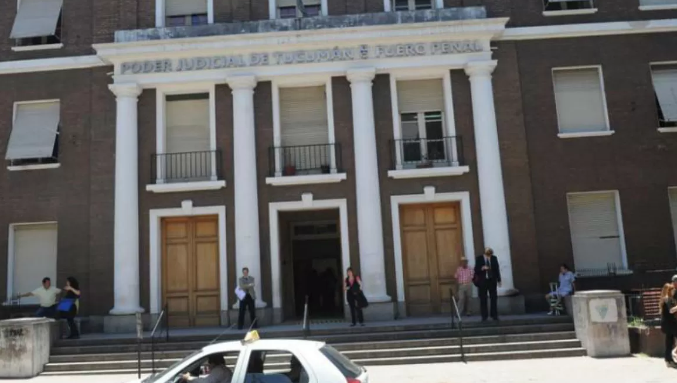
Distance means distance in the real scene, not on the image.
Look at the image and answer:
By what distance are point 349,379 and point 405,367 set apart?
21.3 feet

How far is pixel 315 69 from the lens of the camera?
18501 millimetres

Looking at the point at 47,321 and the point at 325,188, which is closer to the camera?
the point at 47,321

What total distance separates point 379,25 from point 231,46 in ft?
13.6

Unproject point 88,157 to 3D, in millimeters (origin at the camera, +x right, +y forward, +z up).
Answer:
(-7140, 18589, 976)

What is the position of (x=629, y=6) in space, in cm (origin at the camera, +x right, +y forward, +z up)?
(838, 1935, 533)

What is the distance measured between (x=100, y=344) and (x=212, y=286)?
3782mm

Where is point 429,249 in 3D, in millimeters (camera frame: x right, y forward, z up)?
(2530, 18535, -1600)

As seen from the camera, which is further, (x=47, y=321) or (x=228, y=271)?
(x=228, y=271)

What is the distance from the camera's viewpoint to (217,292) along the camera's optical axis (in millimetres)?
18342

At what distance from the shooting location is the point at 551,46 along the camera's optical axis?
1907 cm

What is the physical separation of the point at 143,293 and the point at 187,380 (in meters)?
11.0

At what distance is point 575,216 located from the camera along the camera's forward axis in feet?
60.9

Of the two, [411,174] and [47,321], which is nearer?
[47,321]

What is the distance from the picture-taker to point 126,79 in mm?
18467

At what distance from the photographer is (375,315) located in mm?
17360

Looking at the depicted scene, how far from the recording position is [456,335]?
48.5 feet

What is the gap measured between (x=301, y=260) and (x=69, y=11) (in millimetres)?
10331

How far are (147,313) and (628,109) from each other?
14.4 meters

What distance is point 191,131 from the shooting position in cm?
1907

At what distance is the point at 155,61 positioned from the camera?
18.6 metres
